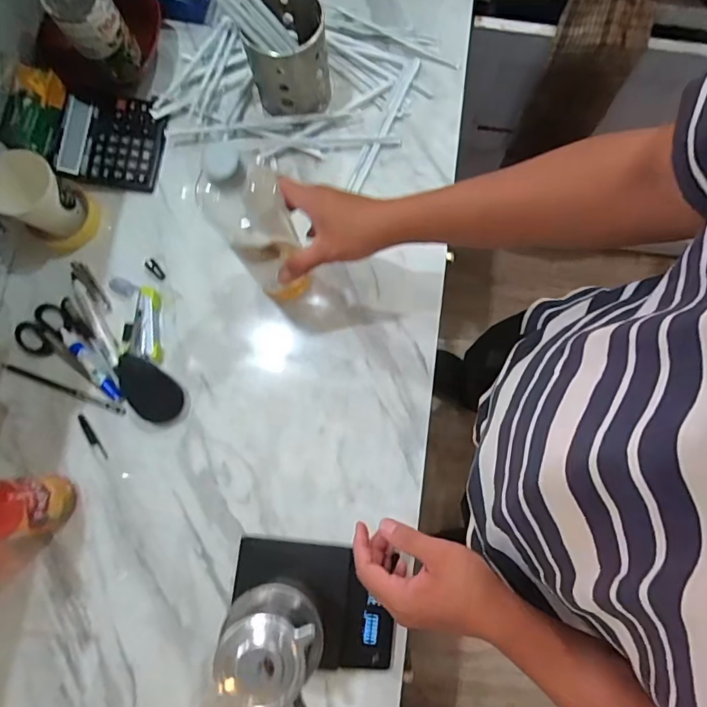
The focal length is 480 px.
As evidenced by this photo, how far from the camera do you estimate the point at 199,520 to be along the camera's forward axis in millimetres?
585

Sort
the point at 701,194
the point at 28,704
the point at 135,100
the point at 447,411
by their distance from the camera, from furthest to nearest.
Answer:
the point at 447,411 → the point at 135,100 → the point at 28,704 → the point at 701,194

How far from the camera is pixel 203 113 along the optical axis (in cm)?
67.8

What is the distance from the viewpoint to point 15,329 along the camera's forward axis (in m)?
0.63

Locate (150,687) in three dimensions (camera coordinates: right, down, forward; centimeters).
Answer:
(-22.4, 37.2, 54.7)

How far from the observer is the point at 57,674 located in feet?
1.81

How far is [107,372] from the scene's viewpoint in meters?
0.61

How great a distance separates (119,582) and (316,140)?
605mm

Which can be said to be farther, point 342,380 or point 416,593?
point 342,380

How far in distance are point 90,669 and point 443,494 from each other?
0.94 metres

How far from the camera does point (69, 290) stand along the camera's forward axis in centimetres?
63.1

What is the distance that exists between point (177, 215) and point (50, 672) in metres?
0.56

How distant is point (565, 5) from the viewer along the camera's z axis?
701 millimetres

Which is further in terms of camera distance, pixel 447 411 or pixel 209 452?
pixel 447 411

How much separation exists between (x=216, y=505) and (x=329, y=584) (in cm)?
16.3

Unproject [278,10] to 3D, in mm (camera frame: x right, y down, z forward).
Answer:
(-90, -418, 593)

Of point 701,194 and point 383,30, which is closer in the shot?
point 701,194

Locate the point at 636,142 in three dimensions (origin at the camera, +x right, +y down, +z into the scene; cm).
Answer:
(21.4, -15.9, 35.1)

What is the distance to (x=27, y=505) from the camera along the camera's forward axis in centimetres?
50.4

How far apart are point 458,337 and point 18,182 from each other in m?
1.10

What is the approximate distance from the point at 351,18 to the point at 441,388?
0.93 metres

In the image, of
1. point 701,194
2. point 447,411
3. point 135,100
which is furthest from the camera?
point 447,411

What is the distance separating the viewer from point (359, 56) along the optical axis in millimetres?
682
